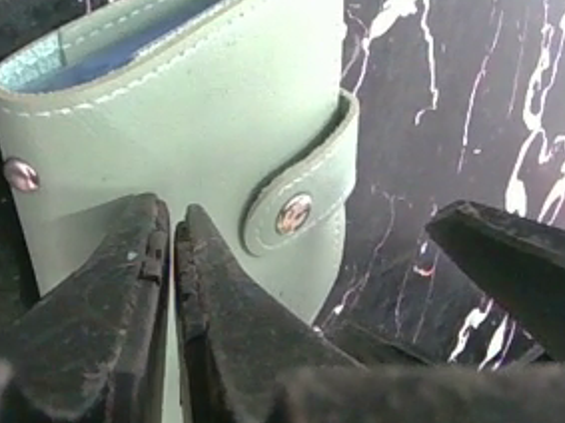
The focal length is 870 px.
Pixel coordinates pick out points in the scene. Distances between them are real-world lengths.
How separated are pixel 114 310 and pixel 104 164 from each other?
4.8cm

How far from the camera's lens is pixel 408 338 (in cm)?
31.9

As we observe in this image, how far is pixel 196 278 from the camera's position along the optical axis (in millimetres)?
106

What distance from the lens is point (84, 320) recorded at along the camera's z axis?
0.296 ft

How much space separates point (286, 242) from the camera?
0.634 feet

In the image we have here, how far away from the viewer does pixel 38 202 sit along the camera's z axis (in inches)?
5.45

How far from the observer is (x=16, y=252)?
0.505 ft

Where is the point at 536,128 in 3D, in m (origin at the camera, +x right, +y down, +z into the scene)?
(0.091, -0.031, 0.325)

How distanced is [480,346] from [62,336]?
318 millimetres

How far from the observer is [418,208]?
0.911ft

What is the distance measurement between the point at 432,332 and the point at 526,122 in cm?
8.4

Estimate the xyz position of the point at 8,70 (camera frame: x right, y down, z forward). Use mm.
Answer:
(-43, -22, 131)

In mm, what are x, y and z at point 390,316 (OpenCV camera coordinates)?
(34, 34, 297)

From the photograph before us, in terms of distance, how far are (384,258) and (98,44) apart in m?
0.151

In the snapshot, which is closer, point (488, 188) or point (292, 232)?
point (292, 232)

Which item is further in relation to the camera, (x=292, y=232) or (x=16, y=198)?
(x=292, y=232)

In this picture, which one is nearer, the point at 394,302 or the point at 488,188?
the point at 394,302

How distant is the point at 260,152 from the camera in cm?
17.0

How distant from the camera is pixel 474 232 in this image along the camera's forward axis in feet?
0.593

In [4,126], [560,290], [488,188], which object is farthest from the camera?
[488,188]

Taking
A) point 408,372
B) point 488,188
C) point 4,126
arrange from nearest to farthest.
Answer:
point 408,372, point 4,126, point 488,188

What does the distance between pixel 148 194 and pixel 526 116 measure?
0.201 metres
